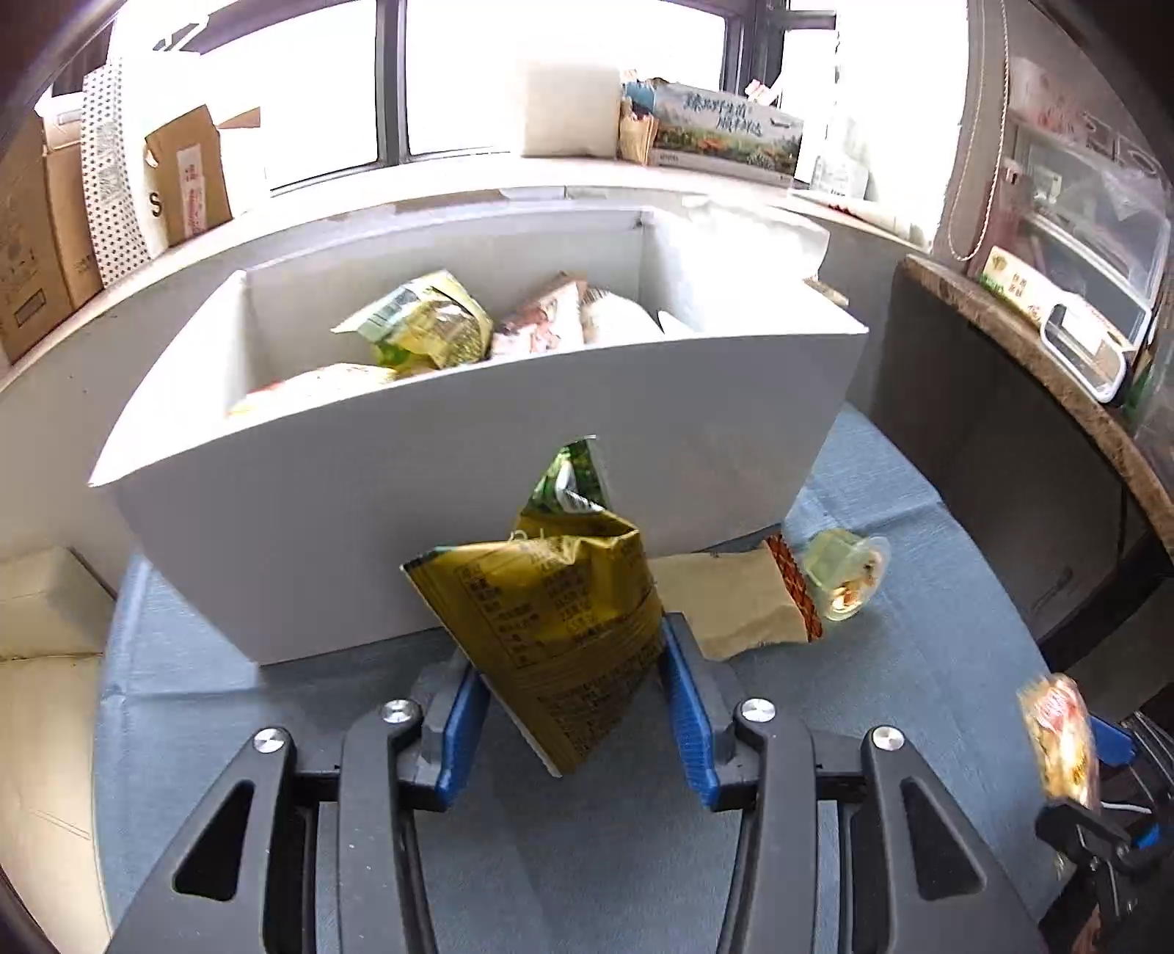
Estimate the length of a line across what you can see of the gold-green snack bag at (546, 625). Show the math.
Real size ≈ 4.5 cm
Opposite edges: (481, 674), (645, 553)
Size in the image = √((645 - 481)² + (674 - 553)²) = 204 px
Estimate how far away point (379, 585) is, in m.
0.152
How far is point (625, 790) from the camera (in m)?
0.145
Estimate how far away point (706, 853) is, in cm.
12.7
